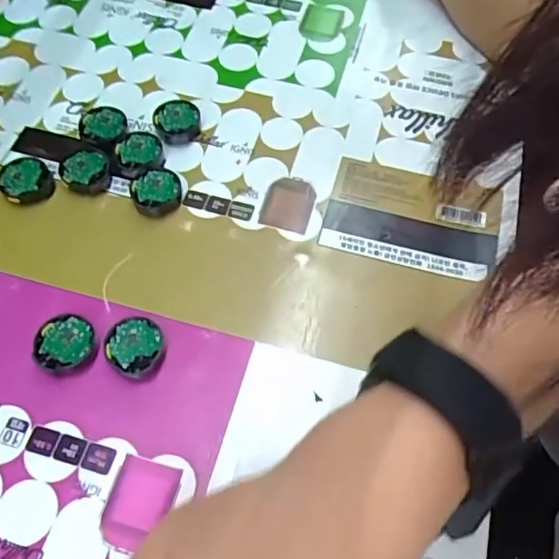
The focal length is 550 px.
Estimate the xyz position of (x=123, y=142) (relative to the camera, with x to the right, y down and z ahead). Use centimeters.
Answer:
(-9.7, -8.5, 34.2)

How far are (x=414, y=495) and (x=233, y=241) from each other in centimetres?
18.9

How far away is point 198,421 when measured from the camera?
10.67 inches

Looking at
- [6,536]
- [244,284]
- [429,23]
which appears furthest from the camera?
[429,23]

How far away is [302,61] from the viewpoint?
391 mm

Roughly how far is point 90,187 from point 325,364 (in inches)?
6.86

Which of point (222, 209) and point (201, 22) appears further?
point (201, 22)

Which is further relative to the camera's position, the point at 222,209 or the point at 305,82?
the point at 305,82

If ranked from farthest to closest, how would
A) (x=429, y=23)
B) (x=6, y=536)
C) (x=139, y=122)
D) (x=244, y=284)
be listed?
(x=429, y=23) → (x=139, y=122) → (x=244, y=284) → (x=6, y=536)

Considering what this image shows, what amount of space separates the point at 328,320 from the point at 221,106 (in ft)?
0.562

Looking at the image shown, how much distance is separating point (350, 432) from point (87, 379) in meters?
0.155

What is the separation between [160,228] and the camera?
0.324 m

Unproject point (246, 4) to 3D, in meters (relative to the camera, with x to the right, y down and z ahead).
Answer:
(-0.025, -0.211, 0.422)

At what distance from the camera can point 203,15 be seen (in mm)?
419

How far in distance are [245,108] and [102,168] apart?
0.105 meters

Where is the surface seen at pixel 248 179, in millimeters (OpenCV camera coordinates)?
(-19, -62, 341)

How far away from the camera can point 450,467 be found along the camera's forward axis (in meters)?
0.167

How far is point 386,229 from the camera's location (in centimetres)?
32.6

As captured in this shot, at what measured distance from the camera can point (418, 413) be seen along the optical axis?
17.4cm

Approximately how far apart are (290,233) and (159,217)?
7.8cm

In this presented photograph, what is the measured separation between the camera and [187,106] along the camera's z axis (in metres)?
0.357

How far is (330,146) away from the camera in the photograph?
355 mm

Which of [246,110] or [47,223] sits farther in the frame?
[246,110]
